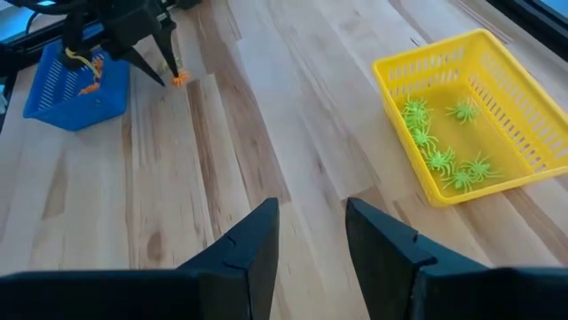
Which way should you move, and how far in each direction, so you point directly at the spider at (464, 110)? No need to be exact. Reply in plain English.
Lining the jaws up with the spider at (464, 110) requires a translation of 17 cm to the right and 0 cm up.
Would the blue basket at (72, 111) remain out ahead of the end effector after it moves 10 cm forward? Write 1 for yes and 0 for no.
1
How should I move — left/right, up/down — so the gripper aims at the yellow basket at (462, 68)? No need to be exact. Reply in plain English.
Lining up the fingers on the yellow basket at (462, 68) means moving them 17 cm to the right and 4 cm up.
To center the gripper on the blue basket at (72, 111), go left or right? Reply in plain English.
The lateral correction needed for the blue basket at (72, 111) is to the left.
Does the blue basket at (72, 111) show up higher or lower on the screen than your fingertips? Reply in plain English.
In the 2D image, the blue basket at (72, 111) appears higher than the fingertips.
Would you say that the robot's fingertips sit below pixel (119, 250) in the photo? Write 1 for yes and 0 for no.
0.
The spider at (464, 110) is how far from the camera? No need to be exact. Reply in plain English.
The distance between the lens and the spider at (464, 110) is 29 cm.
